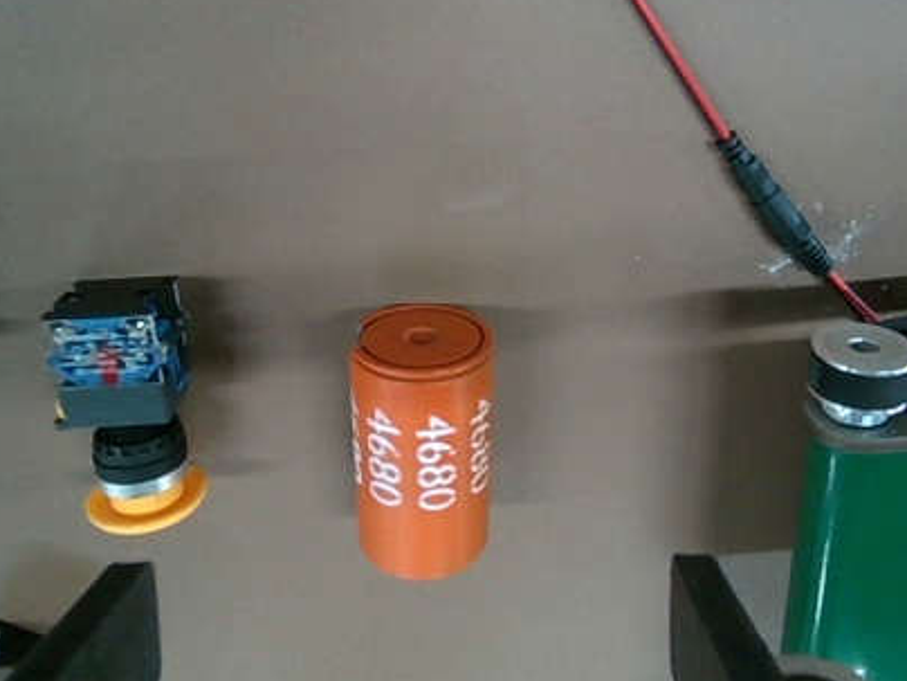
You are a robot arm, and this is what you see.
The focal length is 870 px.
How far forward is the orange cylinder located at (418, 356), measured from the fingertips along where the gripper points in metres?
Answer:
0.100 metres.
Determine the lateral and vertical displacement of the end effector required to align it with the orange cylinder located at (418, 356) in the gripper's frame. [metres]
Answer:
Left: 0.007 metres, then up: 0.021 metres.
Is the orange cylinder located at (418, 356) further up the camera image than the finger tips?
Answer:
Yes.
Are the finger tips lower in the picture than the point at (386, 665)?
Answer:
No.
